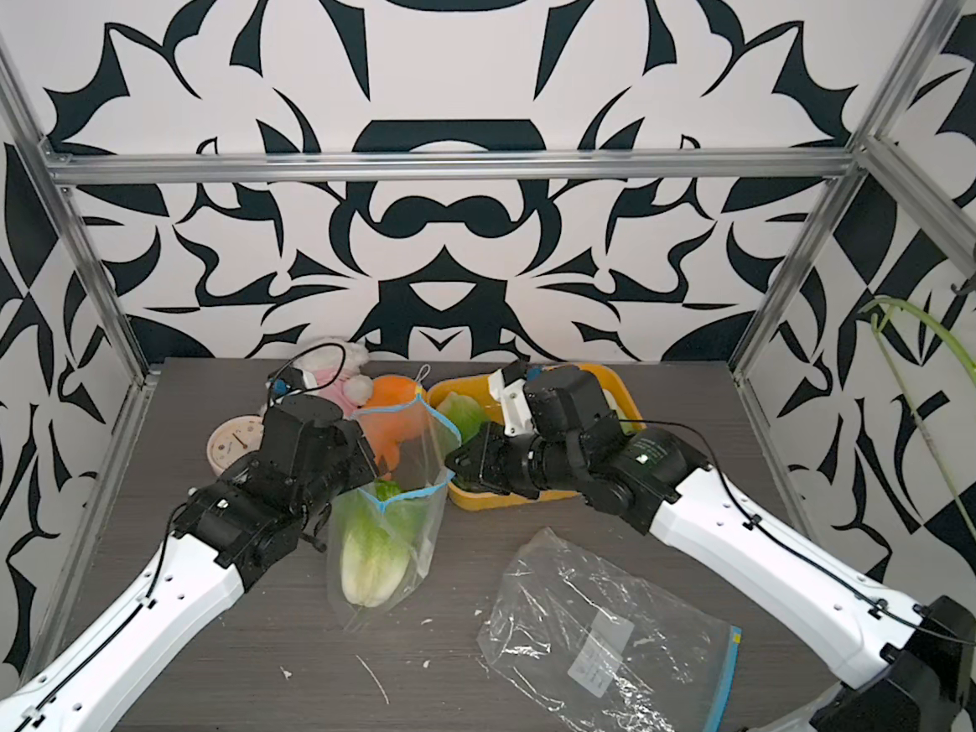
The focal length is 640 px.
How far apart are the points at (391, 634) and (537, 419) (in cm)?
46.4
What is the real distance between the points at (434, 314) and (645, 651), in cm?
67.2
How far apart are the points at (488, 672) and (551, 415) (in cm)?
44.7
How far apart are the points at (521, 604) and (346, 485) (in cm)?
35.1
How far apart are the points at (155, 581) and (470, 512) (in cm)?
62.3
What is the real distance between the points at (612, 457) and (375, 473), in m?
0.240
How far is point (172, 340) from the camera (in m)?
1.219
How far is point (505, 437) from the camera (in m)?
0.673
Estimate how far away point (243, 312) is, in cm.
116.4
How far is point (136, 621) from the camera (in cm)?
45.4
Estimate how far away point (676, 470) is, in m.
0.540
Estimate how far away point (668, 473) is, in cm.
53.8
